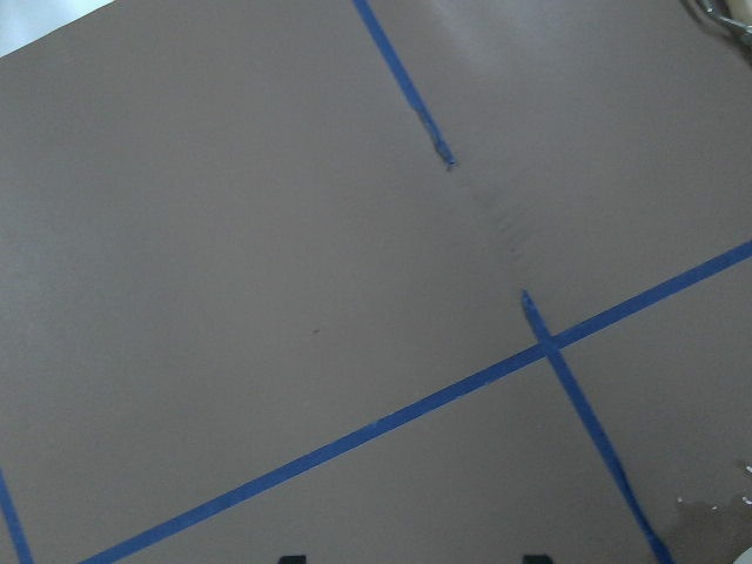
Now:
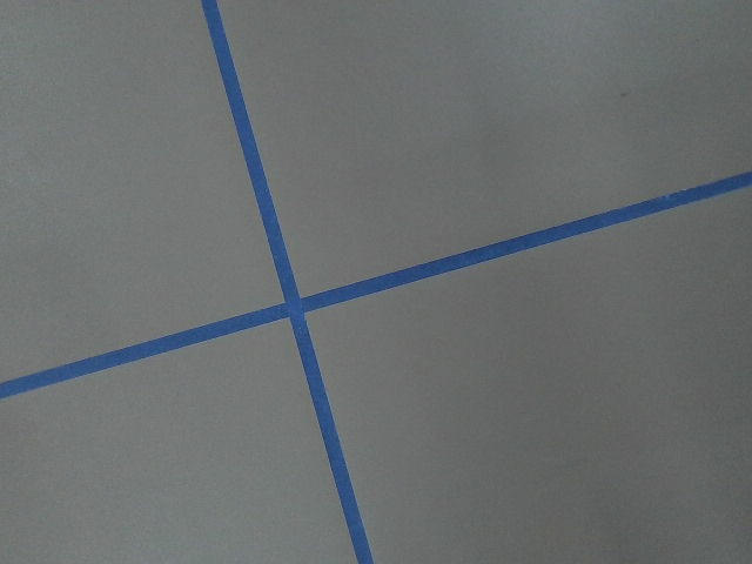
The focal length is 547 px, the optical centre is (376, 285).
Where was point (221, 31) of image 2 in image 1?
out of view
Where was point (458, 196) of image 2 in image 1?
[172, 457]
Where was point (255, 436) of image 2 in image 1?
out of view
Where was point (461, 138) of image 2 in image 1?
[169, 400]
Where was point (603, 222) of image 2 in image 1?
[314, 460]
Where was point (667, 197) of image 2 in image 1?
[375, 425]
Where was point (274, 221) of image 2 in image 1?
[10, 507]
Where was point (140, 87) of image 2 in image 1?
out of view
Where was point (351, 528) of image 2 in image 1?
out of view
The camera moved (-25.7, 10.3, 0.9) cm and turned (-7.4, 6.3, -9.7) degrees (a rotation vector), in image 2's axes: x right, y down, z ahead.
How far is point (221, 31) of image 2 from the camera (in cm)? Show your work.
Match in image 1: out of view, so can't triangulate
Estimated depth ~ 36.4 cm
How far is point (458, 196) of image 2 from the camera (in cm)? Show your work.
Match in image 1: (172, 457)
Lens distortion: small
Without the rotation = (172, 457) rotated by (7.4, -6.3, 9.7) degrees = (86, 347)
Disparity in x = 86 - 458 = -372 px
Pixels from centre = 86 - 376 = -290 px
Depth = (focal length * move right - pixels from centre * move ahead) / disparity = (547 * (-25.7) - (-290) * 0.9) / (-372) = (-14057.9 - (-261)) / (-372) = -13796.9 / (-372) = 37.1 cm
